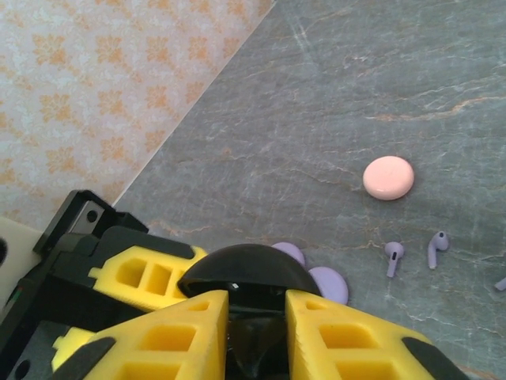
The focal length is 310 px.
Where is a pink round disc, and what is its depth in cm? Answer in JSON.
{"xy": [389, 176], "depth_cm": 31.4}
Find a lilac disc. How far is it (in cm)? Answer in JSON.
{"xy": [330, 283], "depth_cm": 29.0}
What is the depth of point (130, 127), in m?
0.64
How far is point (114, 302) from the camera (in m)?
0.14
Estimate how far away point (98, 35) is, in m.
0.55
